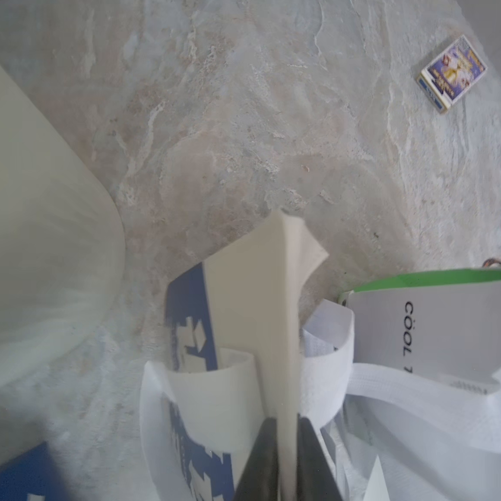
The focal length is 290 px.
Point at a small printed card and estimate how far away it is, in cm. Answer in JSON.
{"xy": [455, 70], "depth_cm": 40.1}
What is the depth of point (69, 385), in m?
0.283
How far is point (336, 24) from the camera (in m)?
0.382
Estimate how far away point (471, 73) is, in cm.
40.6
